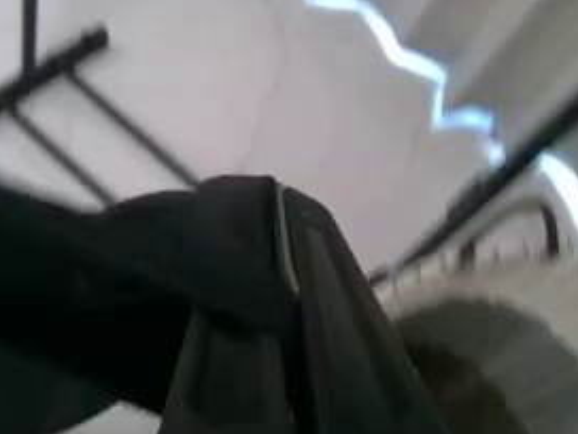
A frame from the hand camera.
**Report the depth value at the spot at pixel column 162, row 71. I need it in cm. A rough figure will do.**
About 136 cm

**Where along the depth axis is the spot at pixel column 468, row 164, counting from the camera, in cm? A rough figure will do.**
About 151 cm

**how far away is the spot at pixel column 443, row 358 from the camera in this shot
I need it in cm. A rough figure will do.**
About 110 cm

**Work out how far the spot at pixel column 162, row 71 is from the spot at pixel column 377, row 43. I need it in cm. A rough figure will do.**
About 50 cm

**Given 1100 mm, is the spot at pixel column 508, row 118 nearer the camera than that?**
No

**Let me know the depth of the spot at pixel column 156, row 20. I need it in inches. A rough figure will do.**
About 56 in

